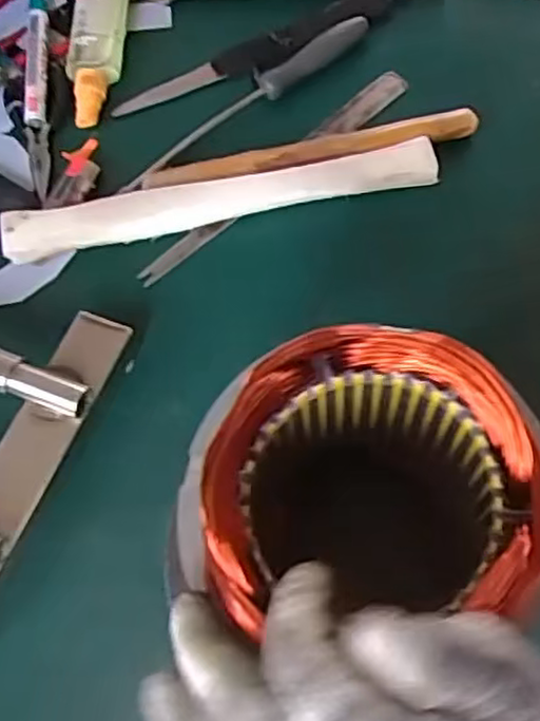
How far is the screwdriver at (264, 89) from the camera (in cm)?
56.6
